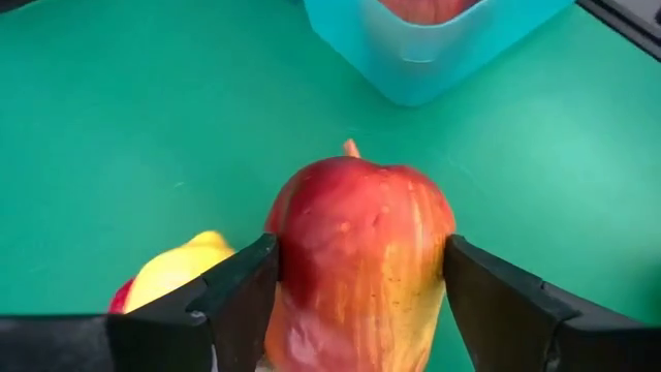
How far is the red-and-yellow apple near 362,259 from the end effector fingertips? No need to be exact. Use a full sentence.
Measured at the fingertips, my distance to the red-and-yellow apple near 362,259 is 1 cm.

